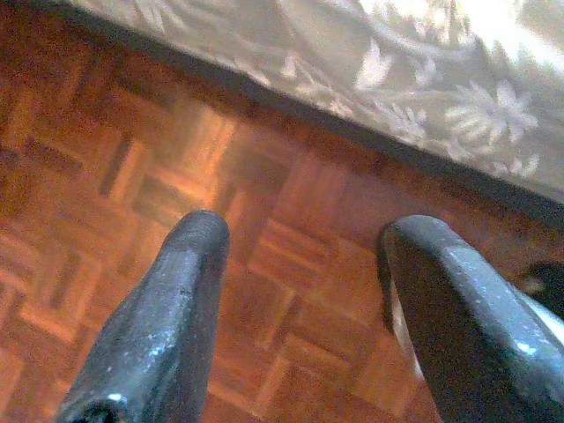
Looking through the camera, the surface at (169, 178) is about 67.8 centimetres away.
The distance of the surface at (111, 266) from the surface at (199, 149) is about 29.2 centimetres.
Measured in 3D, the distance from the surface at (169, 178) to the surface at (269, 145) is 19.9 centimetres.
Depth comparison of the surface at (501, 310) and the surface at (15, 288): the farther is the surface at (15, 288).
